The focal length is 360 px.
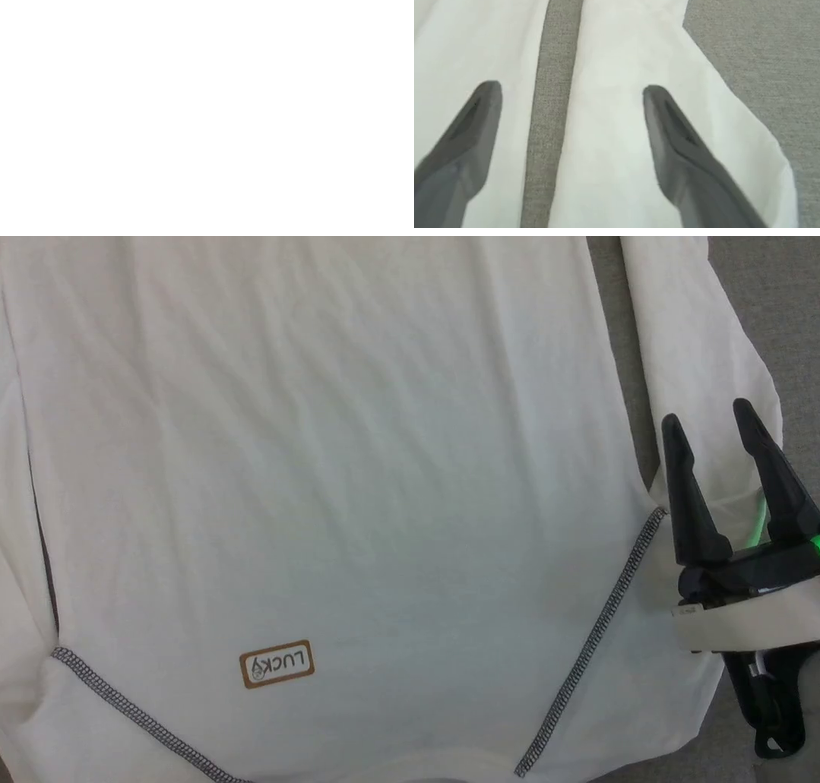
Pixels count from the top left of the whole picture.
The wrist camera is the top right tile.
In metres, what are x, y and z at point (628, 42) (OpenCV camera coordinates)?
(0.006, -0.038, 0.193)

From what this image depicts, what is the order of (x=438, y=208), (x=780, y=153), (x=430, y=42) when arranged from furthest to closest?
1. (x=430, y=42)
2. (x=780, y=153)
3. (x=438, y=208)

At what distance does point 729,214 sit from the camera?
0.074m

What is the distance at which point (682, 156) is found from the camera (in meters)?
0.086

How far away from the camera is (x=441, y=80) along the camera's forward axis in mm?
170

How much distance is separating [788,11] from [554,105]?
156mm

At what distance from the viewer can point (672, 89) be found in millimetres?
174

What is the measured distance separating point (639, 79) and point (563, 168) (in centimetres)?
6.2

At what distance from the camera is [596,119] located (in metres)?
0.159

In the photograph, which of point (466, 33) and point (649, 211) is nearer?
point (649, 211)

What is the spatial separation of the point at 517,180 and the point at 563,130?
0.030 m

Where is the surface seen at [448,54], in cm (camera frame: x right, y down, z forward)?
(-9.2, -3.1, 18.2)

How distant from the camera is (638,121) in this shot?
16.2cm

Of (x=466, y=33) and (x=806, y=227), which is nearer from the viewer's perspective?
(x=806, y=227)

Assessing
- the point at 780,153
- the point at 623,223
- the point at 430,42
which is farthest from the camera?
the point at 430,42

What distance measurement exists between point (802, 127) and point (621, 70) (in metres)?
0.080

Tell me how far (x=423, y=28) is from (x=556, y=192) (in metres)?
0.132

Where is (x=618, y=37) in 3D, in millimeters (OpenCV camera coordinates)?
(1, -41, 195)

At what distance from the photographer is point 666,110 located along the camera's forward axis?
0.098 metres

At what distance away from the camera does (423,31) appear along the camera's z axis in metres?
0.188

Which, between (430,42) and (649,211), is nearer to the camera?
(649,211)

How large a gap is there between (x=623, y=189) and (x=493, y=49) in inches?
4.08

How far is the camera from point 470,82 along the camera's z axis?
16.9 centimetres
